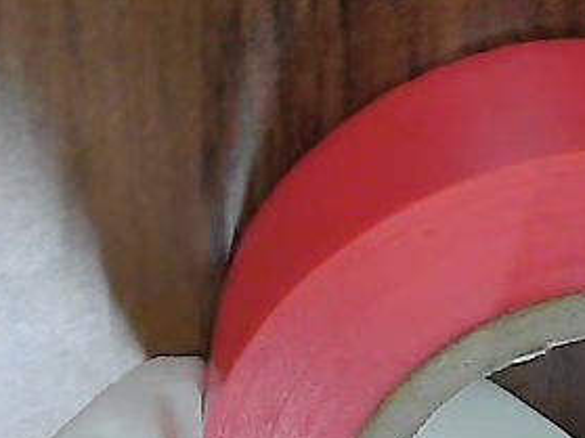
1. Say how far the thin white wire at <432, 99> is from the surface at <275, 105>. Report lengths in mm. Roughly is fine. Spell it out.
No thin white wire in this image.
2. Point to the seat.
Not in view.
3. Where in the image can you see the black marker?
No black marker visible.
